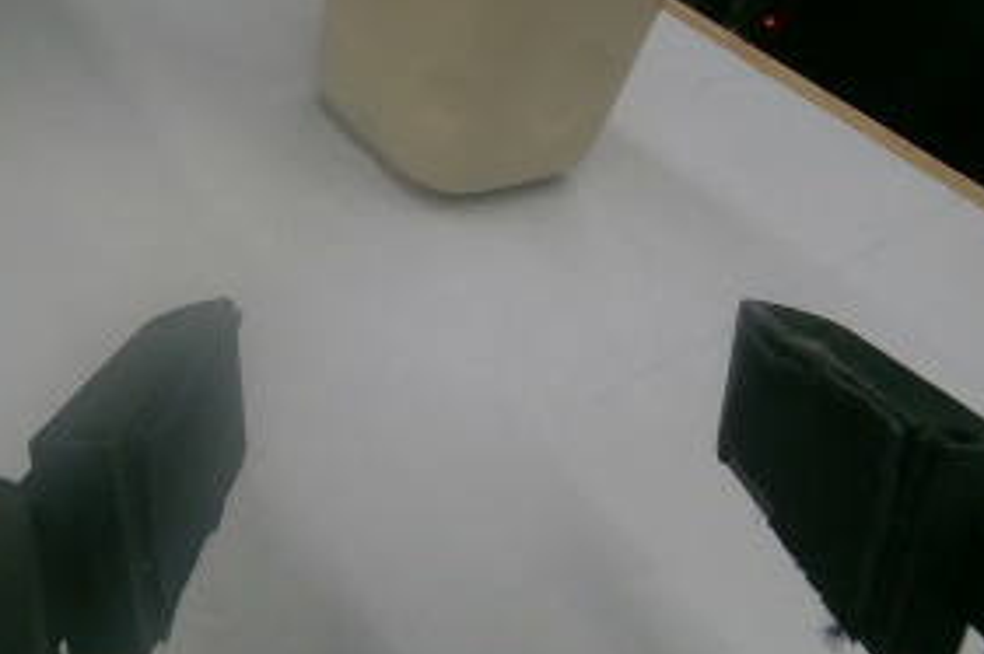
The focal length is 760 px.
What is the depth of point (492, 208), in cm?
24.6
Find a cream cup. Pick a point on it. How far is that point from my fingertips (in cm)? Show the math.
Where the fingertips would meet: pixel (482, 372), depth ~ 11.2 cm
Cream cup: pixel (488, 29), depth ~ 19.8 cm
Forward = object depth - fingertip depth = 19.8 - 11.2 = 8.6 cm
Right of the fingertips ~ 0.8 cm
Down from the fingertips ~ -8.4 cm
Distance = sqrt(forward**2 + right**2 + down**2) = sqrt(8.6**2 + 0.8**2 + (-8.4)**2) = 12.0 cm
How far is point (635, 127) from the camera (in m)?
0.321
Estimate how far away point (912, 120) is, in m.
1.431
